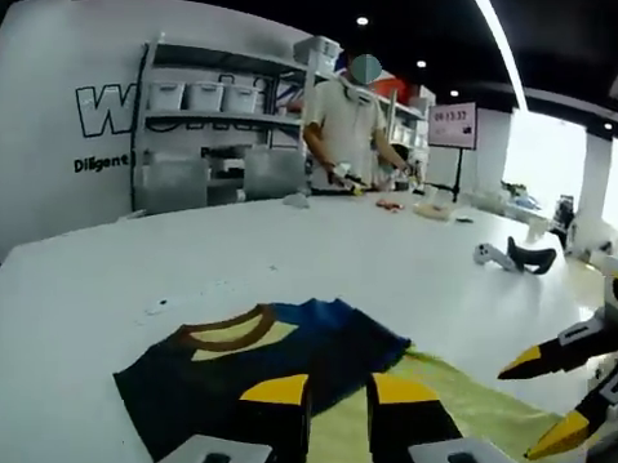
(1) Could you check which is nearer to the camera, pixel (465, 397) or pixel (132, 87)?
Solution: Pixel (465, 397)
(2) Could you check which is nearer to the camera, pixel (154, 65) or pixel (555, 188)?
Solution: Pixel (154, 65)
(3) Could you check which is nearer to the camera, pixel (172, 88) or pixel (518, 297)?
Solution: Pixel (518, 297)
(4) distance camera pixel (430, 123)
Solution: Approximately 6.9 feet
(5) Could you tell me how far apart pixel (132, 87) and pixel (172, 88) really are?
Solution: Approximately 2.1 feet
